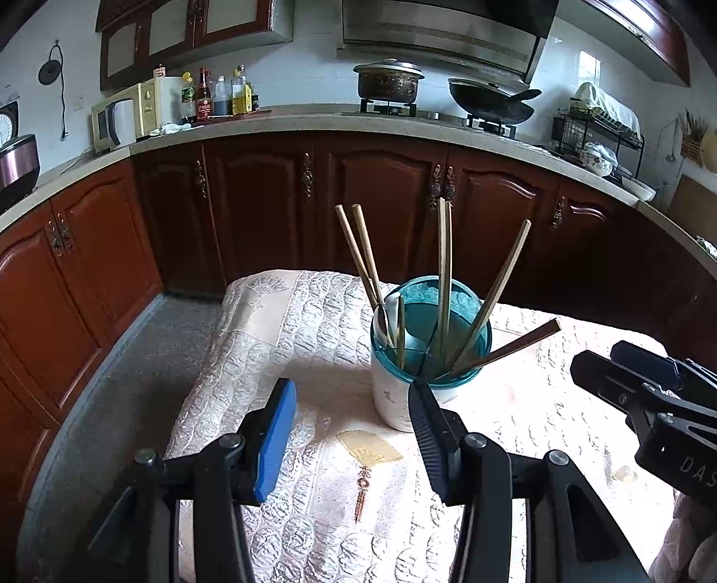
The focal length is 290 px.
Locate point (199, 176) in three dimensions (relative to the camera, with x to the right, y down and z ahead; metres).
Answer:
(-0.565, -0.421, 0.878)

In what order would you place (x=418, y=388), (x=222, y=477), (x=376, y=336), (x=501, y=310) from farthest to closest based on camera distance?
(x=501, y=310) > (x=376, y=336) > (x=418, y=388) > (x=222, y=477)

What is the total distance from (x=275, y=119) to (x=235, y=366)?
0.74 meters

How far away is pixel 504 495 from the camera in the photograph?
51 mm

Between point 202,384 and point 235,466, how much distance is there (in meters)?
0.32

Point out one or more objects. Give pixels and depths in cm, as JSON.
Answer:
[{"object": "dark flat utensil", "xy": [516, 347], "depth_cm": 20.2}, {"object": "floor", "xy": [136, 365], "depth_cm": 90.9}, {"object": "small paper fan charm", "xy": [369, 453], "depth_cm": 27.9}, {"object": "cloth-covered table", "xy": [516, 422], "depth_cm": 31.1}]

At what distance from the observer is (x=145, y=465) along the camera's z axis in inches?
2.23

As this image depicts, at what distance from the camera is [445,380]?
0.802ft

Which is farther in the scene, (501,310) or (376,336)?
(501,310)

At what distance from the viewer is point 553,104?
3.202 ft

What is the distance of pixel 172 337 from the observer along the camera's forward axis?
105.7cm

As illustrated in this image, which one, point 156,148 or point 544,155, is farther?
point 156,148

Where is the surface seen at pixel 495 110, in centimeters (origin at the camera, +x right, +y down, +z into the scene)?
(47.7, -63.9, 79.4)

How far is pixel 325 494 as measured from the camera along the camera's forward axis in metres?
0.24

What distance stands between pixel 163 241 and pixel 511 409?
1338 millimetres

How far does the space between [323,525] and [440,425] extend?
224mm

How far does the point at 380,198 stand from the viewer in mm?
884

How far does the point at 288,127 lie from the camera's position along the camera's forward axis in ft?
2.50
